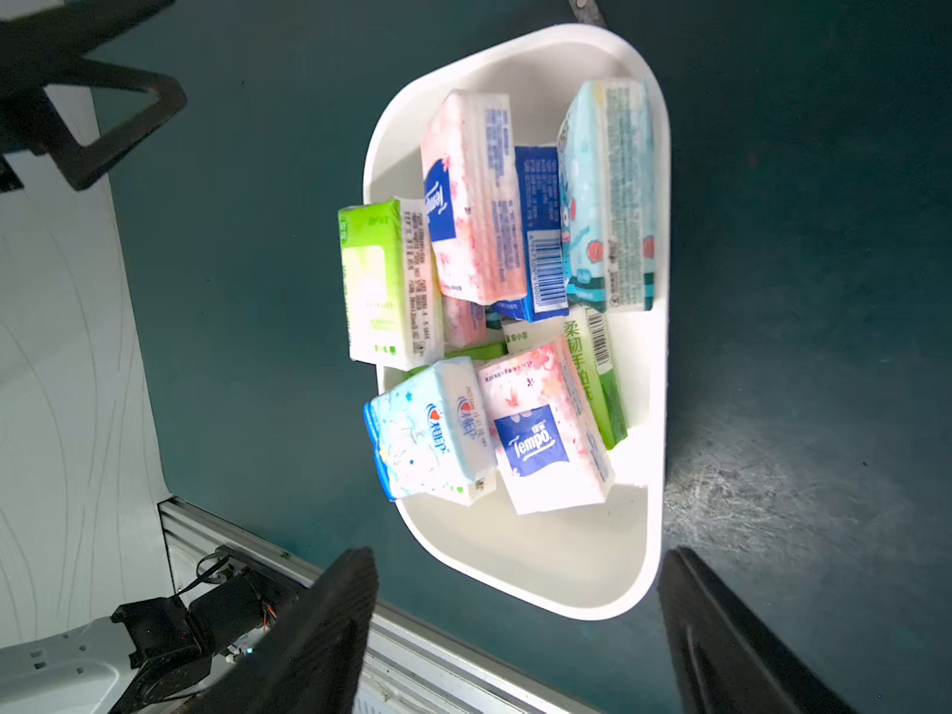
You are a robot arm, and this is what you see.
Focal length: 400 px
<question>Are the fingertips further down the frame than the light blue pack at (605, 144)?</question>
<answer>yes</answer>
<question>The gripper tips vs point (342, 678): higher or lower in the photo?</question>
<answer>higher</answer>
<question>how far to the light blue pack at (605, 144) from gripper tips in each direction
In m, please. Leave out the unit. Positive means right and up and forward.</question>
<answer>0.029, 0.085, 0.094</answer>
